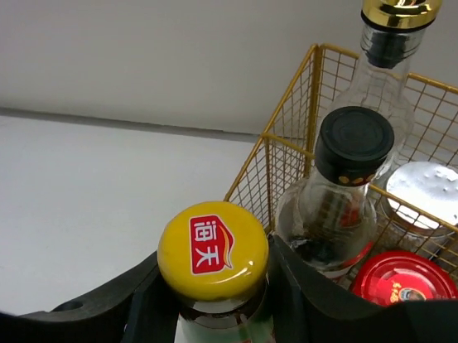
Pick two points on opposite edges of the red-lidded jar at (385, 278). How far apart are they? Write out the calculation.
True size ≈ 6.1 cm
Edges: (353, 282), (445, 272)
Apparent size = sqrt((445 - 353)^2 + (282 - 272)^2) = 93 px
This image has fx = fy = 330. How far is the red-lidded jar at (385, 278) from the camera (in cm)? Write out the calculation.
Depth = focal length * true size / apparent size = 330 * 6.1 / 93 = 21.6 cm
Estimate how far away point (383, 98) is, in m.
0.196
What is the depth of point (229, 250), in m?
0.097
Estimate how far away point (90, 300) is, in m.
0.080
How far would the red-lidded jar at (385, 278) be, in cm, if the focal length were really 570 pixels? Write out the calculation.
Depth = focal length * true size / apparent size = 570 * 6.1 / 93 = 37.4 cm
